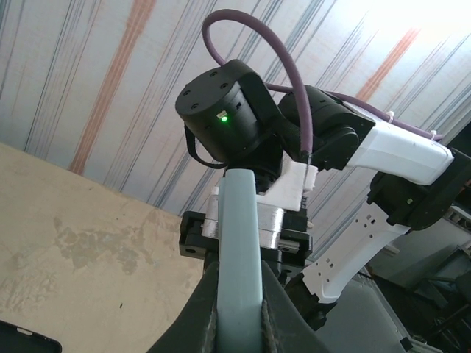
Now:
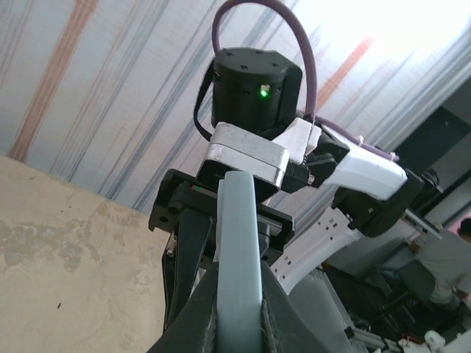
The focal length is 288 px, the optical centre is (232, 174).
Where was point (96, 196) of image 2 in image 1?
[145, 205]
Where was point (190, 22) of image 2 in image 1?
[229, 34]
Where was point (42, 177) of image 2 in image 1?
[98, 188]
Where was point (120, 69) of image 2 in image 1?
[165, 84]
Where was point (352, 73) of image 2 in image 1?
[393, 71]
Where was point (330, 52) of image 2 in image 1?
[369, 50]
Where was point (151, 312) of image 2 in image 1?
hidden
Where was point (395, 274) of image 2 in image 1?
[451, 285]
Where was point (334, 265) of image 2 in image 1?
[380, 275]
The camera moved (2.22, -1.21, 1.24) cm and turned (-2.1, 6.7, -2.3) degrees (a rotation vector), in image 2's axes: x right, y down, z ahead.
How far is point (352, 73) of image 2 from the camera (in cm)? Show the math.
Match in image 1: (393, 71)
Lens distortion: small
Corrected for the turn = (393, 71) rotated by (2.1, -6.7, 2.3) degrees = (357, 71)
Shift in x = 357 − 352 = 5 px, too small to triangulate
Depth by eye ≈ 69.4 cm
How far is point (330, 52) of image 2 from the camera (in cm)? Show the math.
Match in image 1: (369, 50)
Lens distortion: small
Corrected for the turn = (369, 50) rotated by (2.1, -6.7, 2.3) degrees = (336, 48)
Shift in x = 336 − 330 = 6 px, too small to triangulate
Depth by eye ≈ 65.9 cm
